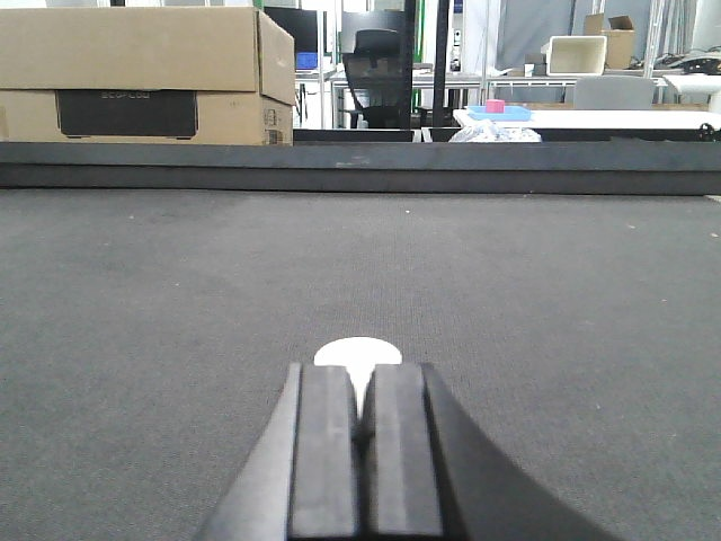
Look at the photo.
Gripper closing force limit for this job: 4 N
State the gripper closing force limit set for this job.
4 N
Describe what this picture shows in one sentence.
A gripper's dark fingers reach over a dark grey surface towards a small white object with a rounded top, with cardboard boxes and a cluttered workspace behind.
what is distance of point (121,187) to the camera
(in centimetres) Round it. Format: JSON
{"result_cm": 98}
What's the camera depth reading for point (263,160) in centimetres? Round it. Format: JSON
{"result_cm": 93}
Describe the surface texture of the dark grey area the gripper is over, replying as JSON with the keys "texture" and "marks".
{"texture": "matte and finely grained", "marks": "small pale specks"}
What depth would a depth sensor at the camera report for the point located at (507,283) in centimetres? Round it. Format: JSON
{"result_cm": 57}
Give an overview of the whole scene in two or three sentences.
A wide, dark grey surface fills most of the view, with a white round-topped object on it just beyond the gripper's fingers. A raised dark edge runs across the far side. Beyond it are large cardboard boxes on the left, a dark office chair, and white tables holding assorted items.
